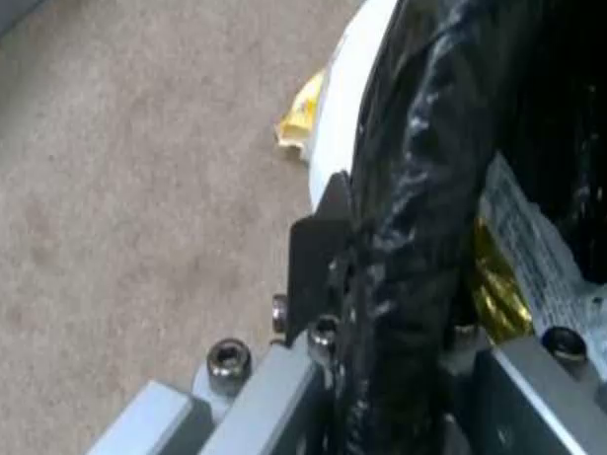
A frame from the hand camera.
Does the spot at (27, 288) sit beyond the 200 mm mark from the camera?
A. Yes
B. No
A. Yes

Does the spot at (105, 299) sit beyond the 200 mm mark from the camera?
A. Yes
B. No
A. Yes

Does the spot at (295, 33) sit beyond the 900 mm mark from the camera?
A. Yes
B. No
B. No

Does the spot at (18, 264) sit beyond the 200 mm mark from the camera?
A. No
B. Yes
B. Yes

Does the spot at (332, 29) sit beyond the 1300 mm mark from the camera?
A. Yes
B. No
B. No

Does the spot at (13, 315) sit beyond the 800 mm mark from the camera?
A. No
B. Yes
A. No

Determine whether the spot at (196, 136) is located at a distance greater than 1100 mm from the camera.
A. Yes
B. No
B. No

